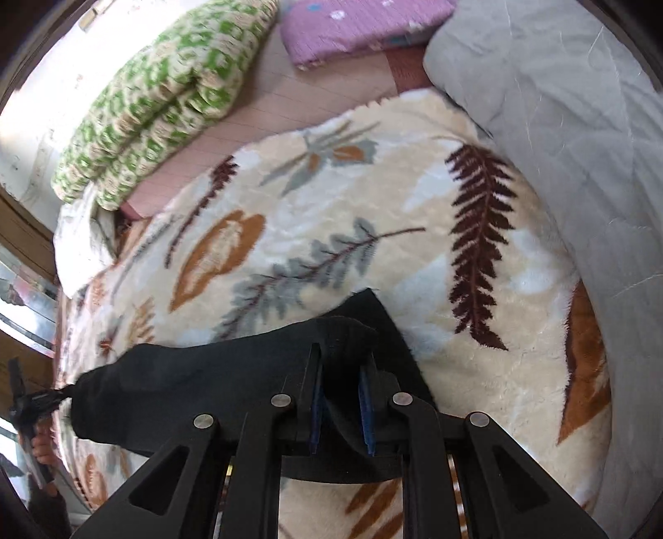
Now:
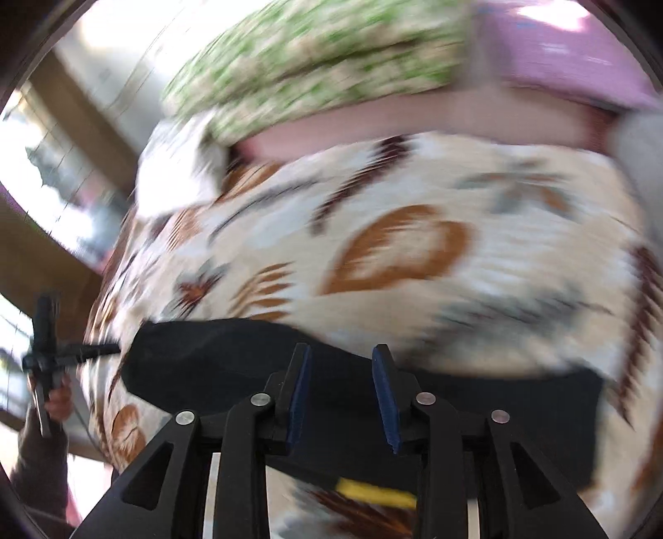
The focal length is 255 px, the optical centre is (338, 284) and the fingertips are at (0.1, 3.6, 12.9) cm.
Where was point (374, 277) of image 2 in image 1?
[197, 285]
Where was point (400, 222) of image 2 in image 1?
[214, 234]
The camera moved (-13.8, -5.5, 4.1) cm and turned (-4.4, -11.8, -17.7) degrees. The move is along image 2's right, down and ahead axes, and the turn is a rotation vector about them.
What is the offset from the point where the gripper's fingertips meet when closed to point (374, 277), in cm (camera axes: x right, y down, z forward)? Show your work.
In image 1: (197, 285)
Lens distortion: too large to triangulate
Depth by eye: about 25.8 cm
Right of the camera = (x - centre x) * depth / focal length = (374 - 338) * 25.8 / 255 = 3.6 cm
Down from the camera = (y - centre y) * depth / focal length = (277 - 284) * 25.8 / 255 = -0.7 cm
From the fingertips = (right, down, depth) - fingertips = (3.6, -0.7, 25.8) - (0.1, 3.6, 12.9) = (3.5, -4.3, 12.9) cm
If I closed now, would that point be between the fingertips? no
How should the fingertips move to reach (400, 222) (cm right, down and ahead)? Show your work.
In image 1: (214, 234)
Lens distortion: too large to triangulate
Depth by eye: about 28.0 cm
Right of the camera: about 7.2 cm
Down from the camera: about -7.1 cm
From the fingertips = (right, down, depth) - fingertips = (7.2, -7.1, 28.0) - (0.1, 3.6, 12.9) = (7.1, -10.7, 15.1) cm
If I closed now, would that point be between the fingertips? no
